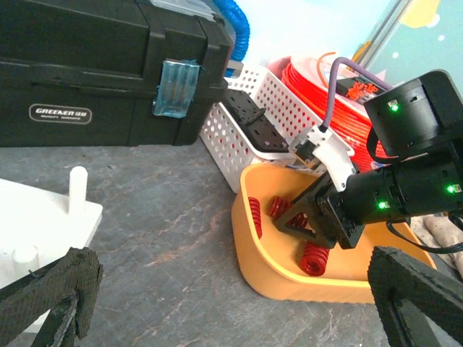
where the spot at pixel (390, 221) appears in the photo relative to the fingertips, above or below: above
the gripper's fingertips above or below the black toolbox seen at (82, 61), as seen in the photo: below
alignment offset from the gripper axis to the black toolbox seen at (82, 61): 0.159 m left and 0.054 m up
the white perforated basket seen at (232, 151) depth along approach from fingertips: 0.299 m
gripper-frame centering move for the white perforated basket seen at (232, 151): 0.009 m left and 0.067 m down
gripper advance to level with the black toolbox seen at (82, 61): 0.234 m
